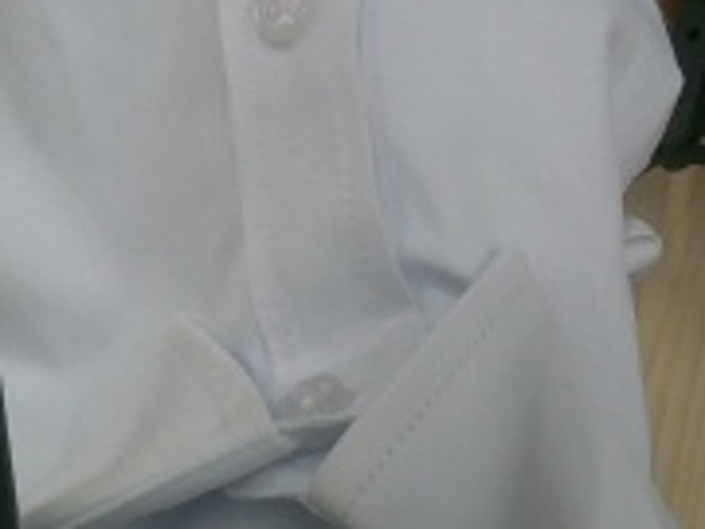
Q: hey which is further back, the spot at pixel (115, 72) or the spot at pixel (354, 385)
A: The spot at pixel (115, 72).
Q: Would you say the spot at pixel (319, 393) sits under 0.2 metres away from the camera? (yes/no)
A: Yes.
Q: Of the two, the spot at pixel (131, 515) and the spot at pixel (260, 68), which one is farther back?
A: The spot at pixel (260, 68).
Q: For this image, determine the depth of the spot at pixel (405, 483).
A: 0.102 metres.
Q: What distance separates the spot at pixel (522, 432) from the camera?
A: 0.112 metres.
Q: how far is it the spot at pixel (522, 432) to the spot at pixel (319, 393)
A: 0.028 metres.
